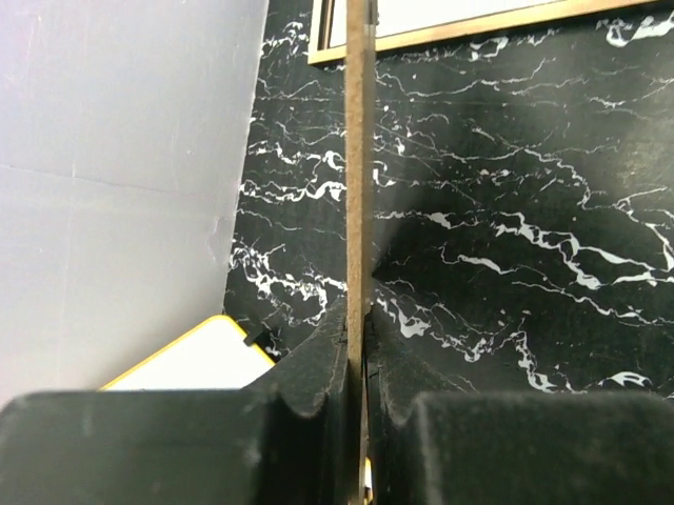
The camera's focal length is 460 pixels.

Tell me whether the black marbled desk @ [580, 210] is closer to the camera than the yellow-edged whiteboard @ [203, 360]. yes
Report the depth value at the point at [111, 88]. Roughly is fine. From where the picture was taken, the point at [111, 88] is about 57cm away.
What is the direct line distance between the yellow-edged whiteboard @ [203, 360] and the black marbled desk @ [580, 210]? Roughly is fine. The Euclidean distance from the yellow-edged whiteboard @ [203, 360] to the black marbled desk @ [580, 210] measures 51cm.
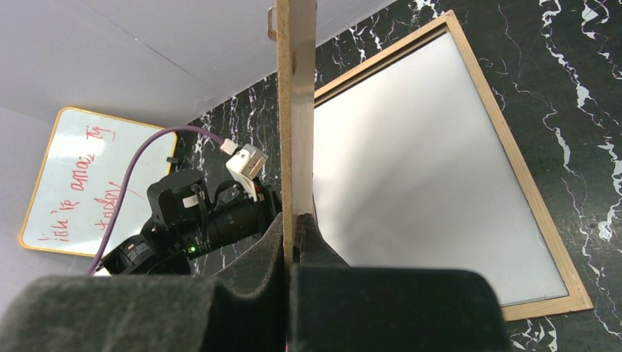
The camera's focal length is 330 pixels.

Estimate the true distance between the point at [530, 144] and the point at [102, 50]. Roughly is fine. The distance separating the point at [530, 144] and the point at [102, 50] is roughly 78cm.
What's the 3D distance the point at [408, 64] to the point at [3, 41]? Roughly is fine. Going straight from the point at [408, 64] to the point at [3, 41] covers 76cm.
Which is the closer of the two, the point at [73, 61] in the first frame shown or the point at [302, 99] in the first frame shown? Between the point at [73, 61] in the first frame shown and the point at [302, 99] in the first frame shown, the one closer to the camera is the point at [73, 61] in the first frame shown.
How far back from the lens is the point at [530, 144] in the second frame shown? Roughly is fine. The point at [530, 144] in the second frame shown lies at roughly 41cm from the camera.
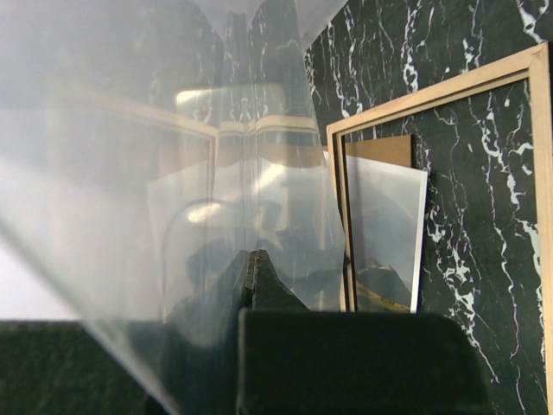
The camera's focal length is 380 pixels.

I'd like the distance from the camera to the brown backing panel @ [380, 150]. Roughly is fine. The brown backing panel @ [380, 150] has a depth from the camera of 56cm.
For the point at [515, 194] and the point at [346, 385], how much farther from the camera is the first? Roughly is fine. Relative to the point at [346, 385], the point at [515, 194] is further back by 33cm.
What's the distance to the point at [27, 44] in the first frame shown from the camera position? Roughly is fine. Relative to the camera, the point at [27, 44] in the first frame shown sits at a depth of 51cm.
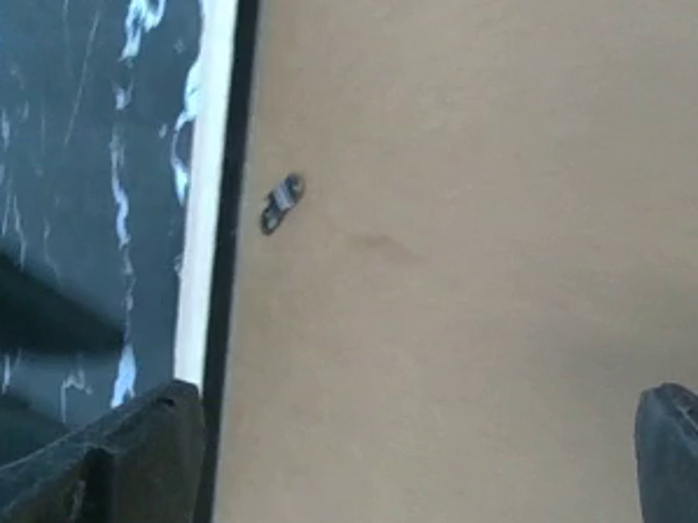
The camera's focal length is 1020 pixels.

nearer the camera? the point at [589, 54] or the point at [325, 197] The nearer to the camera, of the point at [589, 54] and the point at [325, 197], is the point at [589, 54].
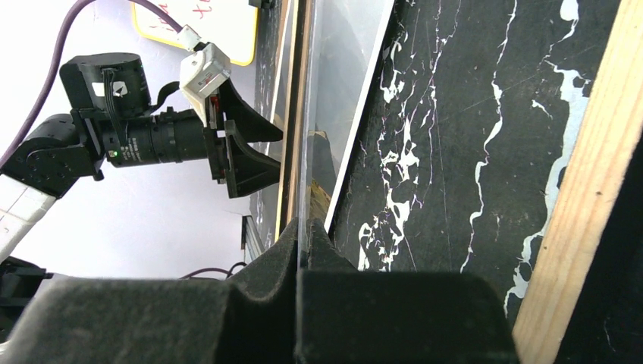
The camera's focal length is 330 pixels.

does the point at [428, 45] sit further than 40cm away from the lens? no
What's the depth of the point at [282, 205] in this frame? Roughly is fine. Measured from the camera, the point at [282, 205] is 40cm away.
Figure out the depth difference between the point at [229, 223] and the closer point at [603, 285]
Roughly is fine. The depth offset of the point at [229, 223] relative to the point at [603, 285] is 76cm.
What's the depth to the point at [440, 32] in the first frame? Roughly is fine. The camera depth at the point at [440, 32] in the first frame is 48cm.
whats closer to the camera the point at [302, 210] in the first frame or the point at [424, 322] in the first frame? For the point at [302, 210] in the first frame versus the point at [424, 322] in the first frame, closer to the camera is the point at [424, 322] in the first frame.
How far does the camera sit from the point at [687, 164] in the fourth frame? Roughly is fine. The z-distance from the camera to the point at [687, 164] in the fourth frame is 20cm.
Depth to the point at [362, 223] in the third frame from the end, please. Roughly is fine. The camera depth at the point at [362, 223] in the third frame from the end is 63cm.
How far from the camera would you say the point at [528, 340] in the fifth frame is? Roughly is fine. The camera sees the point at [528, 340] in the fifth frame at a depth of 11cm.
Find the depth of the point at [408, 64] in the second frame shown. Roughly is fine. The image puts the point at [408, 64] in the second frame shown at a depth of 55cm.
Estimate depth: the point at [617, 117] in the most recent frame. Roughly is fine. The camera sees the point at [617, 117] in the most recent frame at a depth of 9cm.
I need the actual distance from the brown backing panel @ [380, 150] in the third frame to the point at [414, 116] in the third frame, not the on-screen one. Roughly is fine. The segment joining the brown backing panel @ [380, 150] in the third frame and the point at [414, 116] in the third frame has a length of 8cm.
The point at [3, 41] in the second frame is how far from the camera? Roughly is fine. From where the picture was taken, the point at [3, 41] in the second frame is about 64cm away.
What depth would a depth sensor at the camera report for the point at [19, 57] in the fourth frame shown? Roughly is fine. Looking through the camera, the point at [19, 57] in the fourth frame shown is about 42cm away.
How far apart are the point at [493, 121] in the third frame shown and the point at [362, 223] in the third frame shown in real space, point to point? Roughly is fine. Taking depth into account, the point at [493, 121] in the third frame shown and the point at [362, 223] in the third frame shown are 28cm apart.
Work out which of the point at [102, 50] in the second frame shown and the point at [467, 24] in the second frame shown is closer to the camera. Checking the point at [102, 50] in the second frame shown against the point at [467, 24] in the second frame shown, the one with less depth is the point at [467, 24] in the second frame shown.
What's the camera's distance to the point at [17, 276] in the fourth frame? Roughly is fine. The point at [17, 276] in the fourth frame lies at roughly 33cm from the camera.
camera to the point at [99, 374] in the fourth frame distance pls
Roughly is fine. Along the camera's viewing axis, the point at [99, 374] in the fourth frame is 39cm out.
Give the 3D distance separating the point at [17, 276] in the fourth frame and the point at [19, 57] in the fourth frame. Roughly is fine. The distance of the point at [17, 276] in the fourth frame from the point at [19, 57] in the fourth frame is about 13cm.
